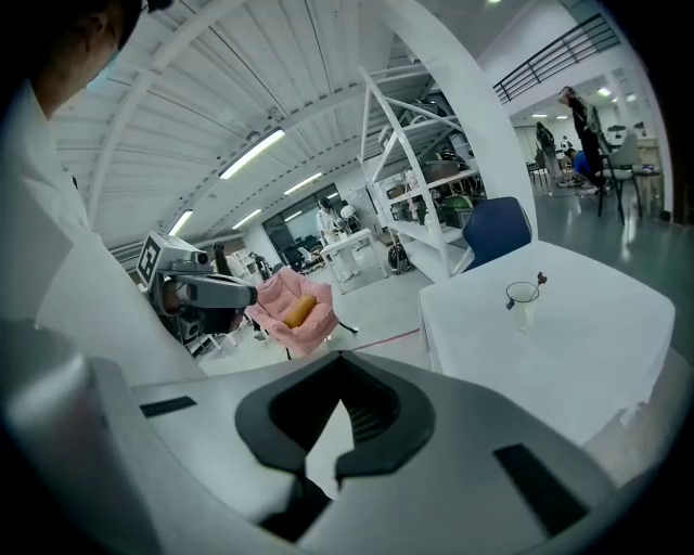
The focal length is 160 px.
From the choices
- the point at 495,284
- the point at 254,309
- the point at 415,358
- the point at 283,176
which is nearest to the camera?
the point at 495,284

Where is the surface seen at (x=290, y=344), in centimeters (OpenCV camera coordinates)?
(-44.7, 55.4, 121.5)

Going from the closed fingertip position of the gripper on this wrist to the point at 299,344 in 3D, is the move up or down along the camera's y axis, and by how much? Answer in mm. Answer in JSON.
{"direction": "down", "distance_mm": 496}

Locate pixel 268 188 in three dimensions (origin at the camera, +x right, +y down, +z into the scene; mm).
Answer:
(-2356, -2635, 4371)

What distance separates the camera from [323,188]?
15.591 feet

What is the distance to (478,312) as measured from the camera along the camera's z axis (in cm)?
39.7

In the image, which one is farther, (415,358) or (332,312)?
(332,312)

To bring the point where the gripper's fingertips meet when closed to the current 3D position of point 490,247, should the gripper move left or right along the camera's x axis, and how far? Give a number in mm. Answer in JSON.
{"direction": "right", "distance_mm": 934}

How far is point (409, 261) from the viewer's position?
2.348 meters

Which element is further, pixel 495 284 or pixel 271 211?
pixel 271 211

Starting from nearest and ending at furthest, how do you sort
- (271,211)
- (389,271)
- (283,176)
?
(389,271) < (283,176) < (271,211)

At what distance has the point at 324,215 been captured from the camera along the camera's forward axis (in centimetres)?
287.1

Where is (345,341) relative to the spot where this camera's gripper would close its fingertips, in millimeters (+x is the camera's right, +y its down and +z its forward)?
(-1, 632, 1495)

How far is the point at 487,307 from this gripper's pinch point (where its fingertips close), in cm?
51.5

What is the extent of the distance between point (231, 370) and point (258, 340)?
0.641m

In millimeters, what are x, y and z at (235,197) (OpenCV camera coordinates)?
(-3043, -2130, 3792)

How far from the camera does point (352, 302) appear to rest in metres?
2.309

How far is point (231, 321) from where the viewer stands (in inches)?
8.18

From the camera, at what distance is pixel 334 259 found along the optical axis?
327.3 cm

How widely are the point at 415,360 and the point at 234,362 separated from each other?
100.75 inches

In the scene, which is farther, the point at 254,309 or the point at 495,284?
the point at 254,309

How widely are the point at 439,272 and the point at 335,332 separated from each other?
1.329 m

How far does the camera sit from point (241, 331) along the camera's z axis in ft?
10.385

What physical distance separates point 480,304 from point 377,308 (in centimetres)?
151.6

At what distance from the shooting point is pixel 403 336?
132.8 centimetres

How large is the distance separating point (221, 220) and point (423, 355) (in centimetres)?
606.9

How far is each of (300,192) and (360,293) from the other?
3895mm
